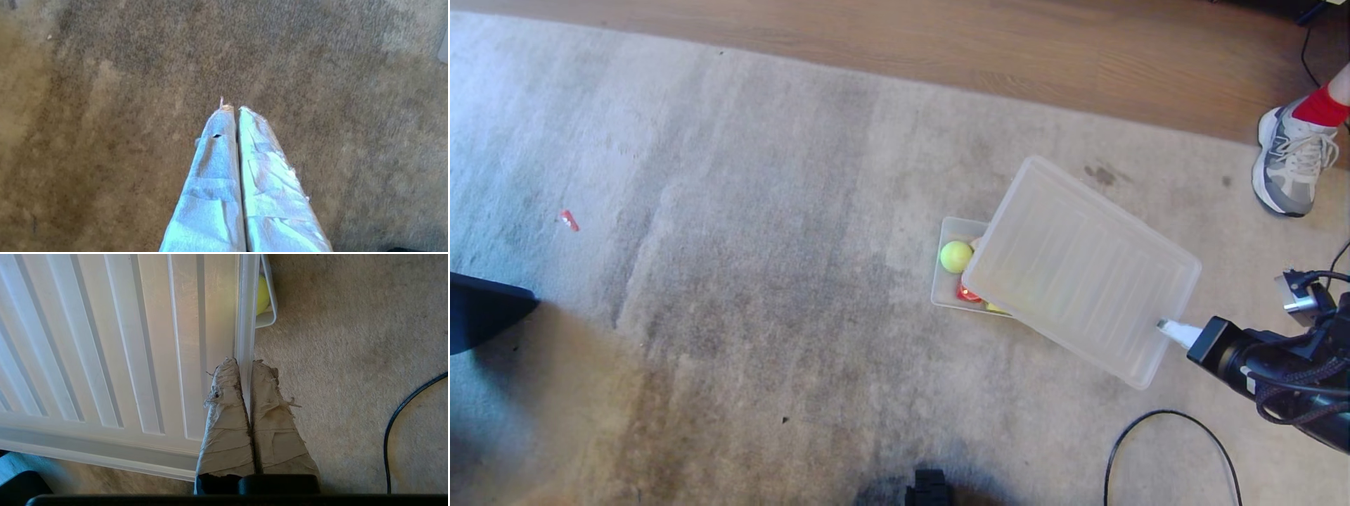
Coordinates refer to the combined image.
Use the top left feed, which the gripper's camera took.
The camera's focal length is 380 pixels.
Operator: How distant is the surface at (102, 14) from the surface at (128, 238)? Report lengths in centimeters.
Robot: 35.4 cm
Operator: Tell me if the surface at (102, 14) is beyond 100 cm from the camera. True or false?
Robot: False
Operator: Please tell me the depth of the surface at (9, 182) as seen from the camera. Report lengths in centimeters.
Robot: 54.9 cm
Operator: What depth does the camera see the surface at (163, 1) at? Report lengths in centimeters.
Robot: 59.8 cm
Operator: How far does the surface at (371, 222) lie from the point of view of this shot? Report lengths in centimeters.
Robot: 61.4 cm
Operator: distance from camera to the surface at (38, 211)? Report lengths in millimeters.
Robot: 551 mm
